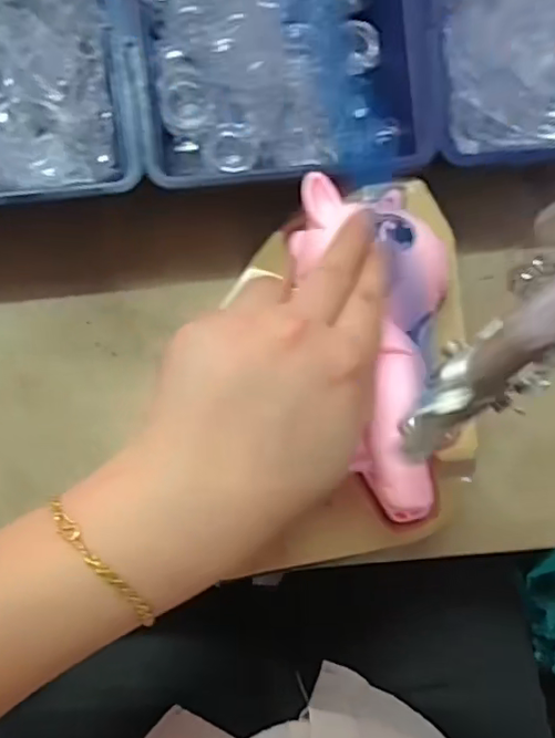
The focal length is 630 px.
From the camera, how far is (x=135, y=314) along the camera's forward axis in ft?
1.145

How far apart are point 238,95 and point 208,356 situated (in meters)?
0.173

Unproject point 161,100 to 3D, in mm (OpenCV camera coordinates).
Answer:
(-56, -123, 323)

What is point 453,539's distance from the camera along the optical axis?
35.1cm

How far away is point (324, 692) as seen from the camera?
332 mm

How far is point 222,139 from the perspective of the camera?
1.095 feet

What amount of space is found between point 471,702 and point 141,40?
1.386ft

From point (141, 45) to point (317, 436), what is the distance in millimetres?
213

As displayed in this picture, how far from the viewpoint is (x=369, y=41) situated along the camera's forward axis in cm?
37.0

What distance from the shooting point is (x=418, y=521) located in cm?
31.3

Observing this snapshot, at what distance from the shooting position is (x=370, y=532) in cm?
30.8

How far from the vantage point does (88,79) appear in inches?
12.91

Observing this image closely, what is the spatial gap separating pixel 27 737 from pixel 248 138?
36.9 cm

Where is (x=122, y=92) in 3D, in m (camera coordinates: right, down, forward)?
(-0.073, -0.124, 0.315)

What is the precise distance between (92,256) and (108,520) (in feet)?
0.810

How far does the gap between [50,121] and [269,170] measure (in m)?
0.109

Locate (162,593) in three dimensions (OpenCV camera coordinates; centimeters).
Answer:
(-3.8, 7.4, 19.3)

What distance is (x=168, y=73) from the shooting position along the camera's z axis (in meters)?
0.325
